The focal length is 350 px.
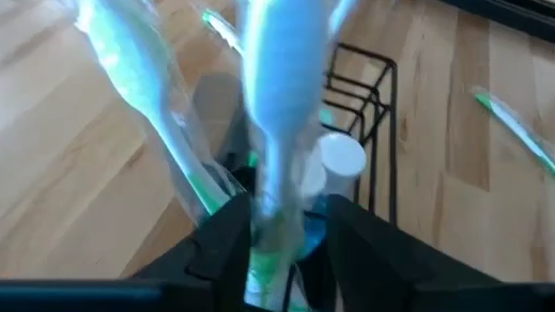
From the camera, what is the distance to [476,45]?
1.429 ft

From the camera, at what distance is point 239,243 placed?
0.077 m

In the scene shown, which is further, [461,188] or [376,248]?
[461,188]

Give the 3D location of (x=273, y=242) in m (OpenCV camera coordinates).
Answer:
(-0.002, 0.028, 0.113)

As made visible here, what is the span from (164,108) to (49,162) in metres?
0.175

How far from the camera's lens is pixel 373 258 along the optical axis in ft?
0.238

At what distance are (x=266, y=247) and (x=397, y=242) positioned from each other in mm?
50

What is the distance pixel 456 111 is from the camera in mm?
350

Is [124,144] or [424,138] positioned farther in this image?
[424,138]

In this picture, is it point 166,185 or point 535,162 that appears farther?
point 535,162

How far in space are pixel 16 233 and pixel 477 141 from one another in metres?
0.371

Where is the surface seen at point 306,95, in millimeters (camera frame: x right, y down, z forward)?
(7, -15, 85)

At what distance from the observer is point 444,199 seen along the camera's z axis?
283mm

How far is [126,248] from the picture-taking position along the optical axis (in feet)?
0.673

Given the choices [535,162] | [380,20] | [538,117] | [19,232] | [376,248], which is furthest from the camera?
[380,20]

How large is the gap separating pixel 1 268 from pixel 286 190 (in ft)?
0.604

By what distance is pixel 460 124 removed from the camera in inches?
13.42

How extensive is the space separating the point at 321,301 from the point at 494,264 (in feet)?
0.465

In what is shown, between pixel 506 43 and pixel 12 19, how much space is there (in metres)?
0.555

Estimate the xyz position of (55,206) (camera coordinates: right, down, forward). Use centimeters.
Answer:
(-14.1, 3.2, 20.9)

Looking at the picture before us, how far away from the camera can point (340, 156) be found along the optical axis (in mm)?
151

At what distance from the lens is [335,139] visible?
15.5cm

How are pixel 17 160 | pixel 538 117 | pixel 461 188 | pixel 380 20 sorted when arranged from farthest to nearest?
1. pixel 380 20
2. pixel 538 117
3. pixel 461 188
4. pixel 17 160
